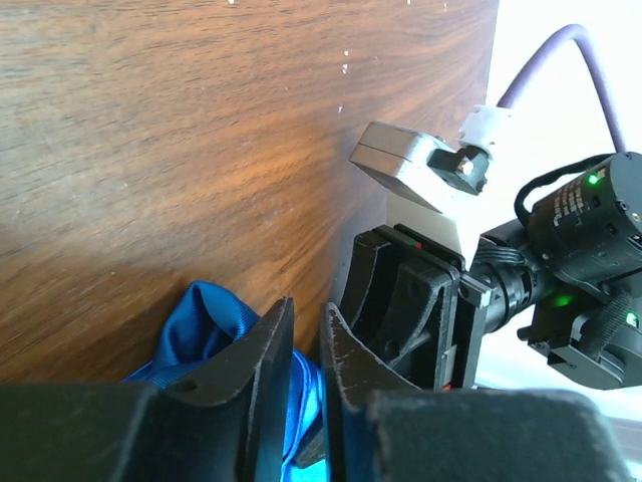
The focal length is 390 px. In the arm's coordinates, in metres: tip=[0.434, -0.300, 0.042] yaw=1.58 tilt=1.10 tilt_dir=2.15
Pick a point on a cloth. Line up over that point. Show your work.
Cloth: at (211, 318)
Spot straight below the gripper: (245, 290)
Offset right in the picture ≈ -0.027 m
Offset up in the picture ≈ 0.002 m
Picture right, in the arm's axes = (cos(yaw), sin(yaw)) = (cos(1.58), sin(1.58)) = (-0.009, 1.000)
Picture up, in the arm's axes = (-sin(yaw), cos(yaw)) = (-1.000, -0.009)
Move = offset right × picture right + offset up × picture up = -0.027 × (-0.009, 1.000) + 0.002 × (-1.000, -0.009) = (-0.002, -0.027) m
Goal = tip + move = (0.434, -0.300) + (-0.002, -0.027) = (0.432, -0.327) m
Distance to move = √((-0.002)² + (-0.027)²) = 0.027 m
Already lined up (within 0.02 m)? 0.027 ≥ 0.02, so no
